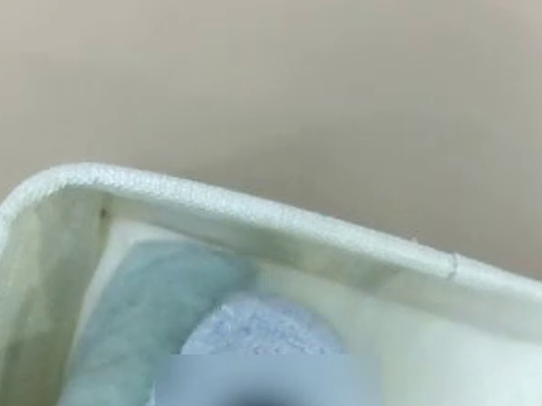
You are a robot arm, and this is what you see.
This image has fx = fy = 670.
<question>How far back from the lens is the spot at (472,28)? In metres, please.</question>
<answer>I'd estimate 0.351 m.</answer>
<question>Measure how much further back the spot at (332,91) is relative to the spot at (426,259). In metres, please.</question>
<answer>0.146 m.</answer>
<question>Checking: how far is the spot at (402,211) from the spot at (426,259)? In metres, please.</question>
<answer>Just about 0.147 m.</answer>
<question>Determine whether the spot at (434,63) is positioned at a distance of less than 0.57 m from the camera.</question>
<answer>Yes</answer>
<question>Depth estimate for the spot at (443,2), please. In metres, please.</question>
<answer>Looks like 0.351 m.</answer>
